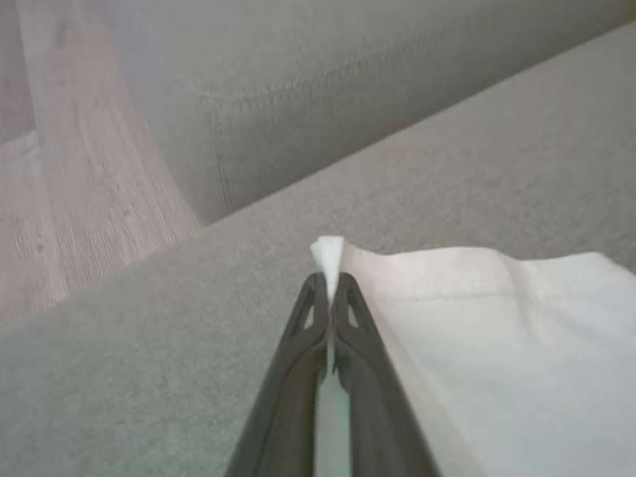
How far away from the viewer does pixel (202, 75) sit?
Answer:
It's 0.281 m away.
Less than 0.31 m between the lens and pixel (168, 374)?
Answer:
yes
